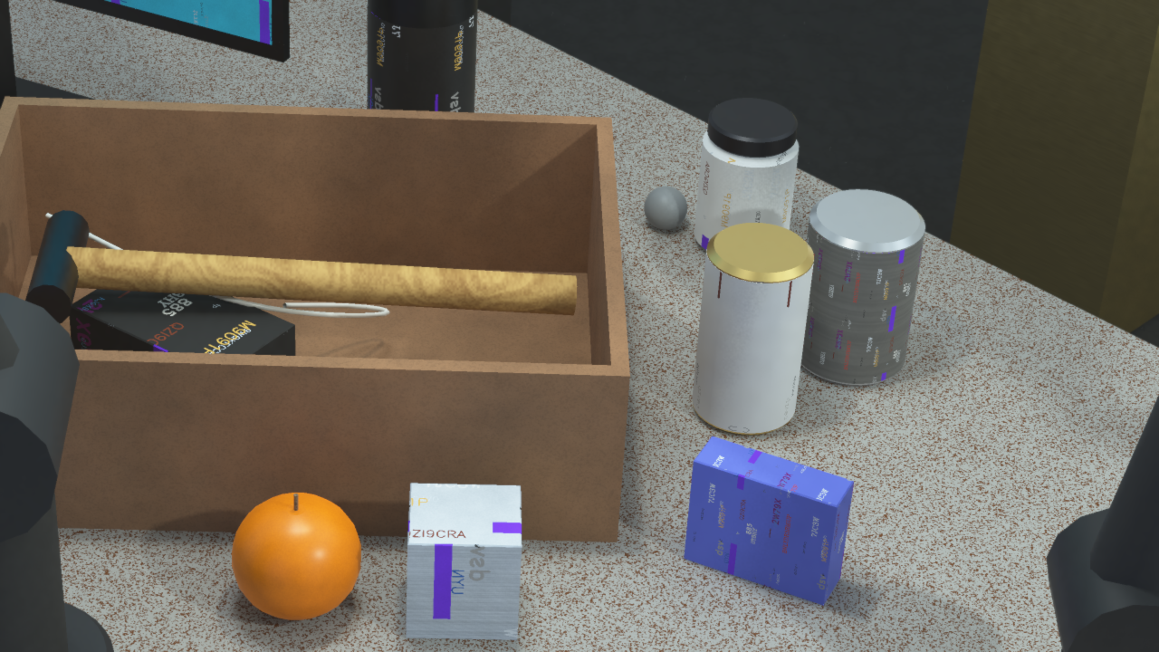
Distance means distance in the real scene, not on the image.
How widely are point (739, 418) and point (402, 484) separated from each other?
0.234 metres

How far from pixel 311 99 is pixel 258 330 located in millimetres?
441

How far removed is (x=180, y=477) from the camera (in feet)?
4.608

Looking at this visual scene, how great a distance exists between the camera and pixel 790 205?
169.3 cm

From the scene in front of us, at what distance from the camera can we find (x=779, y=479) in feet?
4.519

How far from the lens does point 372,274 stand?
58.02 inches

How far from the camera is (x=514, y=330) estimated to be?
161.3cm

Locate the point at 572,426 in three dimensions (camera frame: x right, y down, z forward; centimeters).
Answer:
(-0.4, 5.7, 139.1)

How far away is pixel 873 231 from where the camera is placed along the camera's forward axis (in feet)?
5.040

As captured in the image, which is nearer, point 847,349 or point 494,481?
point 494,481

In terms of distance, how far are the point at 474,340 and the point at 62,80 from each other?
470 millimetres

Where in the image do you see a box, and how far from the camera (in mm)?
(768, 520), 1386 mm

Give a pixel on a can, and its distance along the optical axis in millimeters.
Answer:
[751, 328], 1484 millimeters

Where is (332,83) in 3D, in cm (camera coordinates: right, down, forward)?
(-19.2, -18.8, 189.1)

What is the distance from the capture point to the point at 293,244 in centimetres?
165.8

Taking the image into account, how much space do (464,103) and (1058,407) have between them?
1.505 ft

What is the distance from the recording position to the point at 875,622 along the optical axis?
1391 millimetres

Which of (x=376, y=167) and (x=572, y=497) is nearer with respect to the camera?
(x=572, y=497)

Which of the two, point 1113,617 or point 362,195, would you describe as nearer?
point 1113,617
